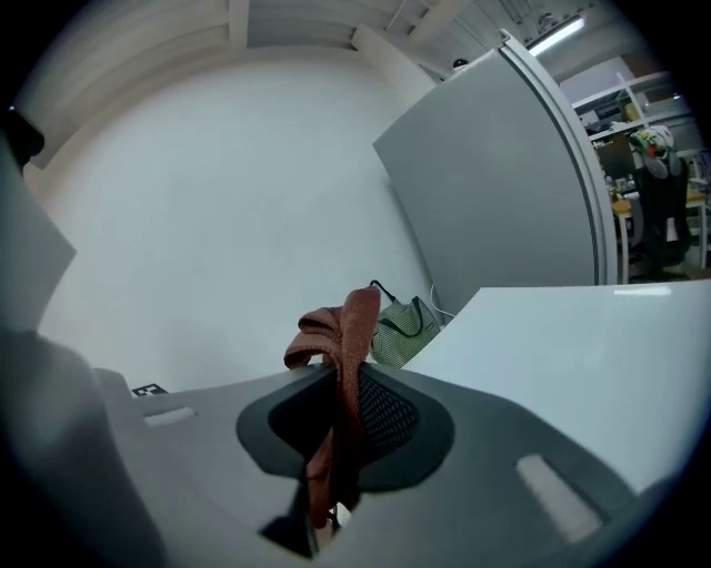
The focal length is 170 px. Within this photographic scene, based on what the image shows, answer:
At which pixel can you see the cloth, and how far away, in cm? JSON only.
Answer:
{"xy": [342, 334], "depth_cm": 10.8}

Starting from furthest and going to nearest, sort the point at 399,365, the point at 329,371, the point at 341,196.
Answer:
the point at 341,196 > the point at 399,365 > the point at 329,371

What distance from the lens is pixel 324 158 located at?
0.580 m

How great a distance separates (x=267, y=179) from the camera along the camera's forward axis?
0.503 meters

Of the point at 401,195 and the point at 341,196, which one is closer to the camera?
the point at 401,195

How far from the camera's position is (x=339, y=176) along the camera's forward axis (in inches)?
23.52

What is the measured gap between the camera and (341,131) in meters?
0.611

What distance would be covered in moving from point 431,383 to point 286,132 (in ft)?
2.791

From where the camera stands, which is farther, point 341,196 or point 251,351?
point 341,196

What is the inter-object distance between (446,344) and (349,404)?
144 millimetres

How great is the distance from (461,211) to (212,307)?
2.615ft

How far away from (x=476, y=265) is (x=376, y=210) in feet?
1.378

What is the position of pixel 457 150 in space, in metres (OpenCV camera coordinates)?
(0.275, -0.341, 0.335)

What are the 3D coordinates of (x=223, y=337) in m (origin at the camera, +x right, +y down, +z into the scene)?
(-0.409, 0.186, 0.442)

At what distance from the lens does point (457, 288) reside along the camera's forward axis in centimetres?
51.3

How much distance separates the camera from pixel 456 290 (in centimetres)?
51.7

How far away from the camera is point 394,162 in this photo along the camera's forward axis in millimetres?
482

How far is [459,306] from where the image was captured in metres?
0.528
